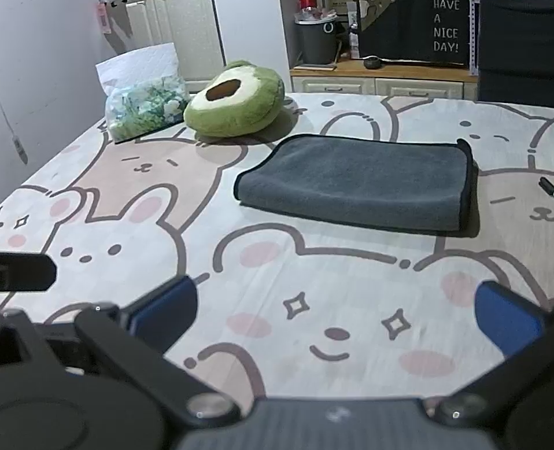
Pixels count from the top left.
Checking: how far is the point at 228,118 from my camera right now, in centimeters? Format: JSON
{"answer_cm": 67.4}
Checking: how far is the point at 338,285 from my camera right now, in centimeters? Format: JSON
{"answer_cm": 44.0}
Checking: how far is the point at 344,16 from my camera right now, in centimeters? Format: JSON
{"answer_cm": 234.2}
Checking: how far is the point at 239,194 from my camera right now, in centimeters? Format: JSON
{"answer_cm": 56.1}
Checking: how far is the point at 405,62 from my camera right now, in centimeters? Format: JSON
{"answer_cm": 214.9}
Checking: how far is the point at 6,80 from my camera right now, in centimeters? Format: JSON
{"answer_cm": 93.6}
